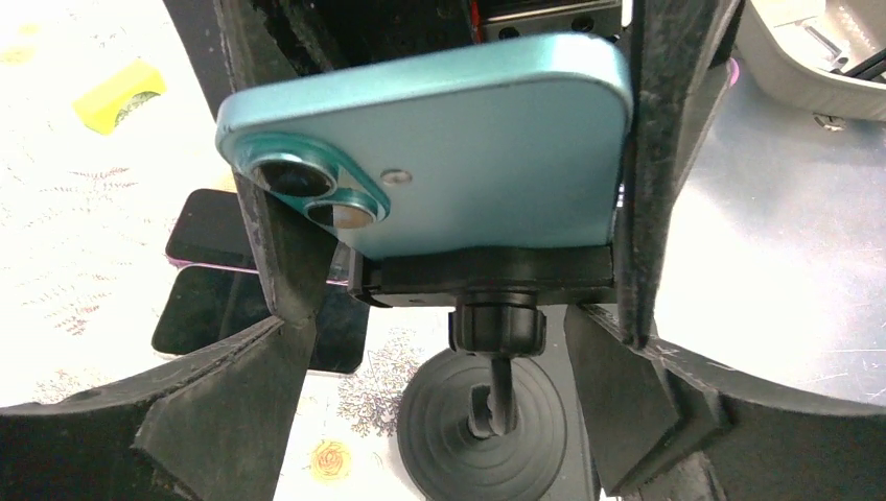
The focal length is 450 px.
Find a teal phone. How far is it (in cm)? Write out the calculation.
Pixel: (441, 151)
Edges: (229, 162), (624, 136)
Apparent span = √((624 - 229)² + (162 - 136)²) = 396 px
Physical span ≈ 6.5 cm
Depth = focal length · physical span / apparent span = 450 · 6.5 / 396 = 7.4 cm
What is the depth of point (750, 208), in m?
0.472
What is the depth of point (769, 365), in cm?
37.7
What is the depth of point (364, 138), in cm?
7.1
